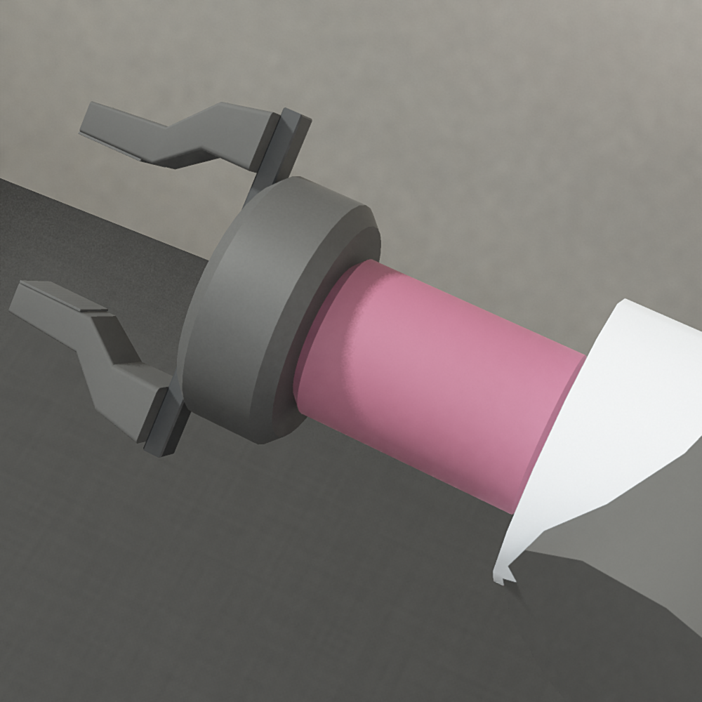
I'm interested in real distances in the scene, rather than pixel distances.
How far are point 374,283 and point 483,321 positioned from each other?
30 millimetres

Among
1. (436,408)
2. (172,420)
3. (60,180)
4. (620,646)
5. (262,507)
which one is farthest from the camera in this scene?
(60,180)

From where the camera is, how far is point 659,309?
52.9cm

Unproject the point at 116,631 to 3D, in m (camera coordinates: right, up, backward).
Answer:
(-0.093, -0.111, -0.566)

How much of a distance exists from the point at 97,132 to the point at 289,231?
71 millimetres

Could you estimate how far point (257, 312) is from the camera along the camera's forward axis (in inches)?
14.30

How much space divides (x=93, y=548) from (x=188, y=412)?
195mm

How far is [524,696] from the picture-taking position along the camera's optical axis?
54.8 cm

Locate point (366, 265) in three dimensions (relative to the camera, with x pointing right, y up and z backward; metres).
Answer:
(0.004, 0.023, -0.384)

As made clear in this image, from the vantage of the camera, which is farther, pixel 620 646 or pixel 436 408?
pixel 436 408

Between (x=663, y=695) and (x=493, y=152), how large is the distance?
221 millimetres

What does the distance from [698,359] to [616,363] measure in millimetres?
22

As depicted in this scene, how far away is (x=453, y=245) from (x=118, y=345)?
184mm

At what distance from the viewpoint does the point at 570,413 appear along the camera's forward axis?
1.119 ft

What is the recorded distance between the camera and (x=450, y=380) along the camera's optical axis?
14.36 inches

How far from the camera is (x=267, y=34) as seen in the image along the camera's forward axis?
0.503m

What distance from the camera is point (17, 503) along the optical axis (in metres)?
0.596

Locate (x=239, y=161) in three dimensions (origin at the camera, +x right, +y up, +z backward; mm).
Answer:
(-30, 51, -388)

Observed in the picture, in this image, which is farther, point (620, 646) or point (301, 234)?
point (301, 234)

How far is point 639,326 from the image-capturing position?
1.173 feet

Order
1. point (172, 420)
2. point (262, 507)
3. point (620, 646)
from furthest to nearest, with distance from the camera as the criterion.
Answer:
point (262, 507) > point (172, 420) > point (620, 646)

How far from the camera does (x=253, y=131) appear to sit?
1.269 ft

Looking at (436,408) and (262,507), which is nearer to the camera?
(436,408)
